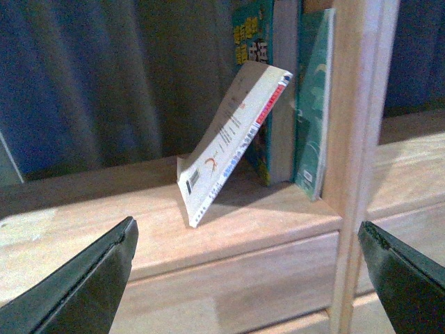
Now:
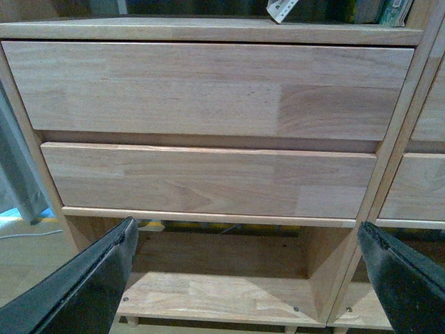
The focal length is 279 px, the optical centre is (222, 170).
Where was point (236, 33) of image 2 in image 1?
[148, 270]
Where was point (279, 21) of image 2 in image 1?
[194, 226]
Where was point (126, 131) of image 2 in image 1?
out of view
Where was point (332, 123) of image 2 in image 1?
[277, 308]
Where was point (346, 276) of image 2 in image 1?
out of view
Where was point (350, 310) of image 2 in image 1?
out of view
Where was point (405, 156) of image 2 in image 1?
[354, 305]
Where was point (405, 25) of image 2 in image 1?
[322, 200]
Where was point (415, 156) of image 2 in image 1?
[363, 303]
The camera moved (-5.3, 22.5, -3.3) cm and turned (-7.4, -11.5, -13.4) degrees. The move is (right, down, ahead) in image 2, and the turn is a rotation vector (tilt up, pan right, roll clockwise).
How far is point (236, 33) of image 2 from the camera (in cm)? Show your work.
Same point in image 1: (148, 270)
Lens distortion: small
Corrected for the turn = (148, 270) rotated by (7.4, 11.5, 13.4) degrees = (191, 216)
Shift in y = 216 - 33 = 183 px
Pixels from centre = 216 - 170 = 46 px
Depth = (focal length · move down - pixels from centre · move ahead) / shift = (279 · 22.5 - 46 · (-3.3)) / 183 = (6277.5 - (-151.8)) / 183 = 6429.3 / 183 = 35.1 cm
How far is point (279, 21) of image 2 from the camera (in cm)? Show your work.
Same point in image 1: (194, 226)
Lens distortion: small
Corrected for the turn = (194, 226) rotated by (7.4, 11.5, 13.4) degrees = (242, 188)
Shift in y = 188 - 21 = 167 px
Pixels from centre = 188 - 170 = 18 px
Depth = (focal length · move down - pixels from centre · move ahead) / shift = (279 · 22.5 - 18 · (-3.3)) / 167 = (6277.5 - (-59.4)) / 167 = 6336.9 / 167 = 37.9 cm
